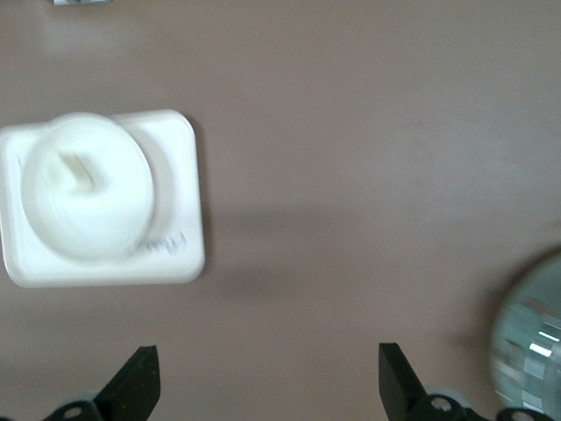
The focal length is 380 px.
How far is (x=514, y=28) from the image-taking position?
0.407m

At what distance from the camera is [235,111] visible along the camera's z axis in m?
0.475

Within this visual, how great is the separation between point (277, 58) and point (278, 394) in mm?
427

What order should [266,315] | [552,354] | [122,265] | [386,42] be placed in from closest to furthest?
[552,354]
[386,42]
[266,315]
[122,265]

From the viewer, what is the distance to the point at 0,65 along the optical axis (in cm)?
54.2

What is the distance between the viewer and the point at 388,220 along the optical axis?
44.4 centimetres

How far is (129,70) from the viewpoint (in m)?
0.502

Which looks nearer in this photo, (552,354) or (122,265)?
(552,354)

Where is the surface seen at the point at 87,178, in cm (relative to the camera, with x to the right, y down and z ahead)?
(-25.6, -4.3, 50.3)

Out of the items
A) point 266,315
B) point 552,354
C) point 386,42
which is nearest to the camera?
point 552,354

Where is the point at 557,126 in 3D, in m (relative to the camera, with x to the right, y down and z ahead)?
(0.308, -0.094, 0.402)

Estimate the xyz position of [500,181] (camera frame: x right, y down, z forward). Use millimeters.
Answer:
(252, -34, 416)

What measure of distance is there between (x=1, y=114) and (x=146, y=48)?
0.240 metres

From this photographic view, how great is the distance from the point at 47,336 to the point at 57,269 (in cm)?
10.1

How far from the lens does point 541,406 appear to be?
31.5cm

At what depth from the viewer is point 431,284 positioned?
1.434 ft

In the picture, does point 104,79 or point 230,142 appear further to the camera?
point 104,79

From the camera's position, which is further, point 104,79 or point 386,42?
point 104,79

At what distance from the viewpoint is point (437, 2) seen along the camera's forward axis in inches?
16.60

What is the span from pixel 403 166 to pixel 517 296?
0.191m

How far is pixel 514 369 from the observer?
346 millimetres

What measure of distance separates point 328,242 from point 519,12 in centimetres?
33.7

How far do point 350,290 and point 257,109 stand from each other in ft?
0.829
